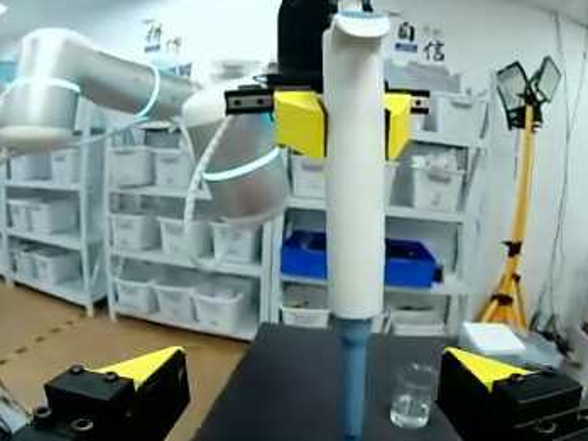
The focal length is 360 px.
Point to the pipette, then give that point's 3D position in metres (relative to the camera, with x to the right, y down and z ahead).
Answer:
[357, 205], at (0.024, -0.006, 0.135)

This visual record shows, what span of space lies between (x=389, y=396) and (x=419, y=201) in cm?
147.0

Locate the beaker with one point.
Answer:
(411, 394)

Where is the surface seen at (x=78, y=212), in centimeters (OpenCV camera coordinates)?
(-188.3, -8.3, 271.0)

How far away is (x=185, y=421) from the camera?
1379 millimetres

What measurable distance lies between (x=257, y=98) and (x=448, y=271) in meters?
2.42

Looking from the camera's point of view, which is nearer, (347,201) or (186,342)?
(347,201)

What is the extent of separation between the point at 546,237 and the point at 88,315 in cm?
345.9

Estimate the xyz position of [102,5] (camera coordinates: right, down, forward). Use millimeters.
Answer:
(-1859, -2041, 2592)

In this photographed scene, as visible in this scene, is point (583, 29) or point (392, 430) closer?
point (392, 430)

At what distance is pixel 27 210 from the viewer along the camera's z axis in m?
2.38

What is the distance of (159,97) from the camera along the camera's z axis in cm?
60.8

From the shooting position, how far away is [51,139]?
0.42 meters

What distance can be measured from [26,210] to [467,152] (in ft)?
11.09

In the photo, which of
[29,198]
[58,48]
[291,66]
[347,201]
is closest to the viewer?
[347,201]

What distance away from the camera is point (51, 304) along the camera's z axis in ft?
7.67

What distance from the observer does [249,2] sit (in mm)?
2376

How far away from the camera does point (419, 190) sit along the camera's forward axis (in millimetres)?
1822

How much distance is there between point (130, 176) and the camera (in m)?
2.05
